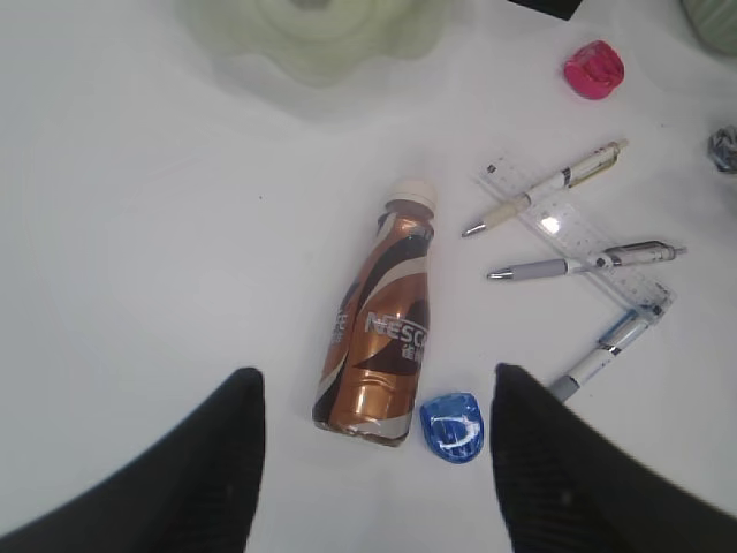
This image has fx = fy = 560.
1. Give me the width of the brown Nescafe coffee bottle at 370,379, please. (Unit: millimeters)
52 millimeters
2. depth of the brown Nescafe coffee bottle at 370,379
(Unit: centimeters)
31.6 centimeters
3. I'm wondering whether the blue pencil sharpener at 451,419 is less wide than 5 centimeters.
yes
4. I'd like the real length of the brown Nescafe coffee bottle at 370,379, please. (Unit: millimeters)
162 millimeters
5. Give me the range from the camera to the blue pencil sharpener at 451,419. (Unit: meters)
0.354 meters
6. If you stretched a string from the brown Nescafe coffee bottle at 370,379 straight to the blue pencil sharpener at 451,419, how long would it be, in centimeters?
7.2 centimeters
